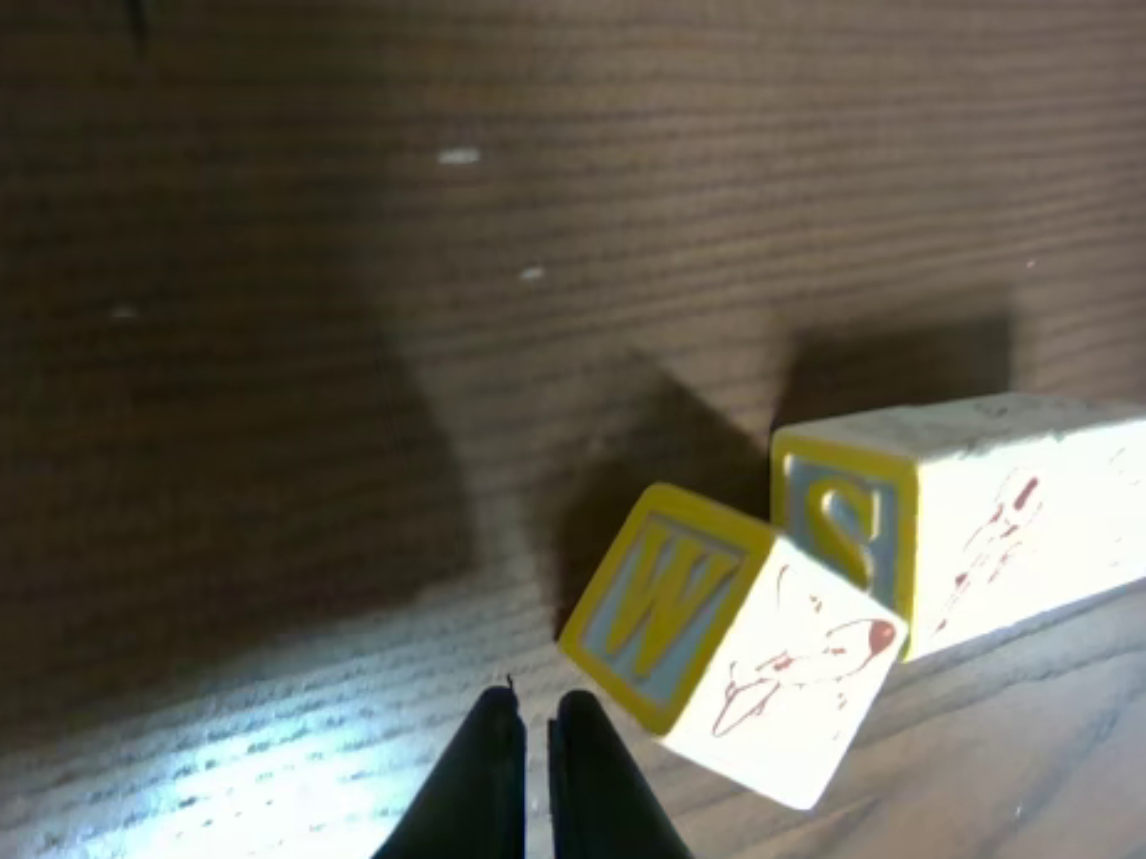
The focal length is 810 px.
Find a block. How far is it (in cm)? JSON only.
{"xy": [733, 642], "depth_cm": 9.7}
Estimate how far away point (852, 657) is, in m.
0.105
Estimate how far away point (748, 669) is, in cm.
9.8
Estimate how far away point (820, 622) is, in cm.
10.2
